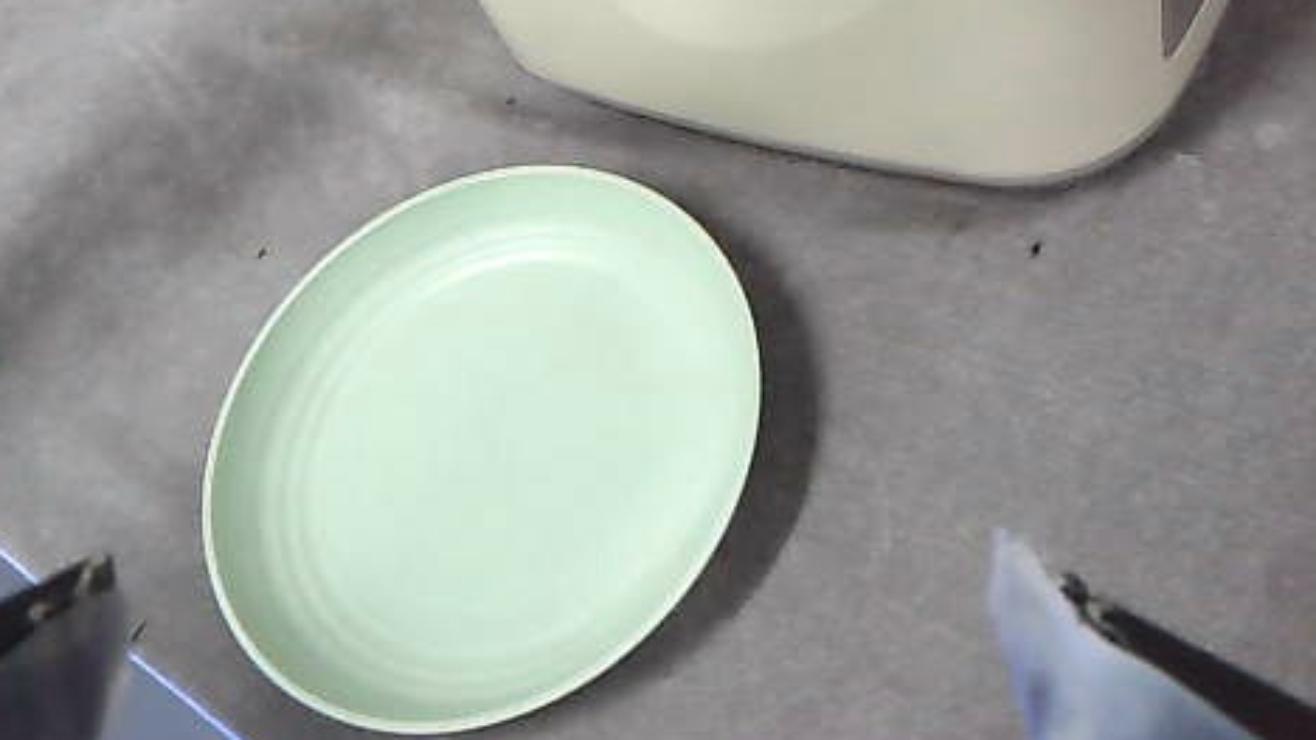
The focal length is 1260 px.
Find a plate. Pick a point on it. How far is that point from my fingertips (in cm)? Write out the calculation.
Where the fingertips would meet: at (572, 589), depth ≈ 13.4 cm
Plate: at (257, 381), depth ≈ 45.4 cm
Forward = object depth - fingertip depth = 45.4 - 13.4 = 32.0 cm
Right of the fingertips ≈ -11.3 cm
Down from the fingertips ≈ -1.3 cm
Straight-line distance = sqrt(forward^2 + right^2 + down^2) = sqrt(32.0^2 + (-11.3)^2 + (-1.3)^2) = 34.0 cm
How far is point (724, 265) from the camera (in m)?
0.399
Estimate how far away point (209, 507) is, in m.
0.431
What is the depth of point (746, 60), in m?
0.382
